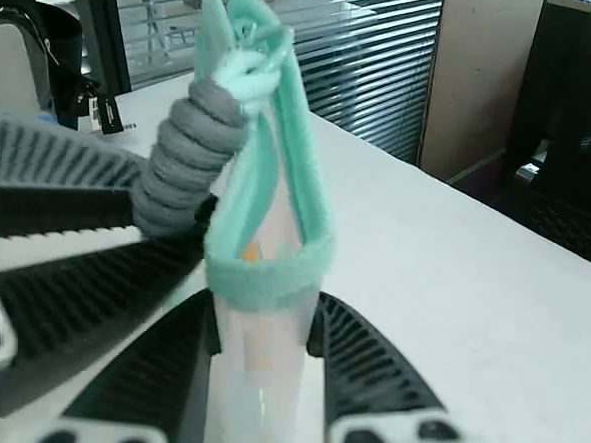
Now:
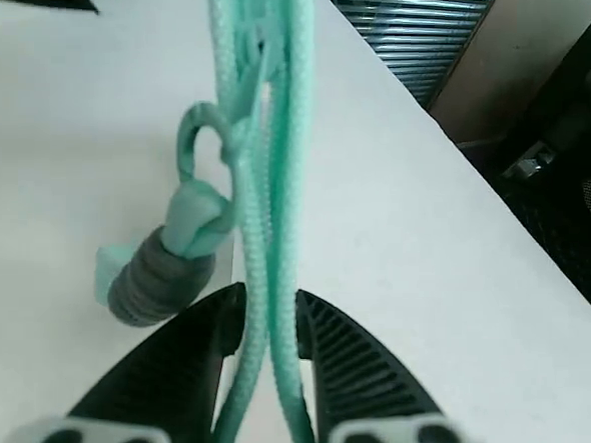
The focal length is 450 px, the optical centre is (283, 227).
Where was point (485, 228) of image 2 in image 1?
[507, 260]
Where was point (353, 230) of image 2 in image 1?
[380, 301]
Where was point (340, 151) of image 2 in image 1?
[348, 236]
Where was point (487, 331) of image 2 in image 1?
[542, 356]
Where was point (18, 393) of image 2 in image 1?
out of view
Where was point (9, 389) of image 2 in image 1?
out of view
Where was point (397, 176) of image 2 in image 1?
[407, 240]
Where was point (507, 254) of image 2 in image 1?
[537, 277]
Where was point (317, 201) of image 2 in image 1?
[340, 286]
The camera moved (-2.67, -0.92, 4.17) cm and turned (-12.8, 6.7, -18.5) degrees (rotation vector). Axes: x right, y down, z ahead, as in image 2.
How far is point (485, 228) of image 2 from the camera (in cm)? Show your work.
In image 1: (507, 260)
Lens distortion: small
With the camera's turn undone = (507, 260) rotated by (12.8, -6.7, 18.5) degrees = (439, 219)
Shift in x = 439 - 485 = -46 px
Pixels from centre = 439 - 283 = 156 px
Depth = (focal length · move right - pixels from centre · move ahead) / shift = (450 · (-2.67) - 156 · 4.17) / (-46) = (-1201.5 - 650.52) / (-46) = -1852.02 / (-46) = 40.3 cm
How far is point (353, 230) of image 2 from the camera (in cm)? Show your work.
In image 1: (380, 301)
Lens distortion: small
With the camera's turn undone = (380, 301) rotated by (12.8, -6.7, 18.5) degrees = (314, 219)
Shift in x = 314 - 353 = -39 px
Pixels from centre = 314 - 283 = 31 px
Depth = (focal length · move right - pixels from centre · move ahead) / shift = (450 · (-2.67) - 31 · 4.17) / (-39) = (-1201.5 - 129.27) / (-39) = -1330.77 / (-39) = 34.1 cm
